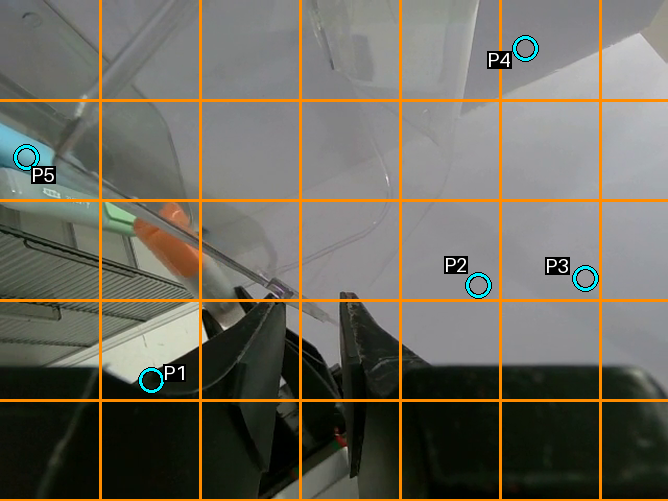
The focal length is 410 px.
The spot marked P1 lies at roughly 7 cm from the camera.
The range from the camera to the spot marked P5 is 23 cm.
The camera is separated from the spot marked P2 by 73 cm.
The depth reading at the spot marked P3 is 69 cm.
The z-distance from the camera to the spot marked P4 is 79 cm.
